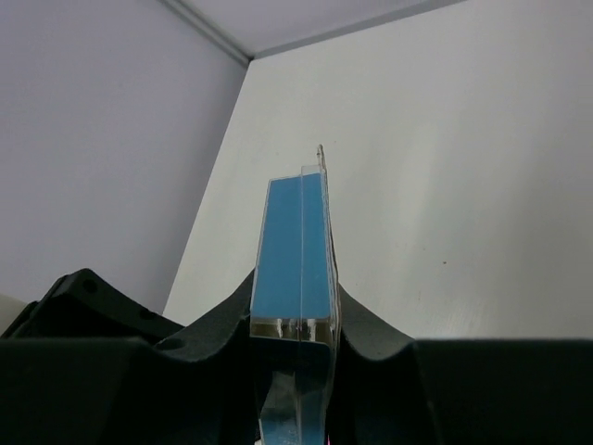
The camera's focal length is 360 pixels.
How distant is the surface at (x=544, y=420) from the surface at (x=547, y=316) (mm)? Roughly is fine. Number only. 371
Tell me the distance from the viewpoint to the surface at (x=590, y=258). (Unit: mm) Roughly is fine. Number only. 318
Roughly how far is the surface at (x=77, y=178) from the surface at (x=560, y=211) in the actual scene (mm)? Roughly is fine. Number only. 732
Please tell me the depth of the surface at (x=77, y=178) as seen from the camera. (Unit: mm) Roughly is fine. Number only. 662
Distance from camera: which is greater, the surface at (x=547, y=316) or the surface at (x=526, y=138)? surface at (x=526, y=138)
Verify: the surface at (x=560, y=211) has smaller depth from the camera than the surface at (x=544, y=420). Nope.
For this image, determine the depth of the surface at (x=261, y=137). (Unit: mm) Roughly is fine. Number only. 703
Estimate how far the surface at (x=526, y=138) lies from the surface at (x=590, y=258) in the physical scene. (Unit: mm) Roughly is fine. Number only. 138
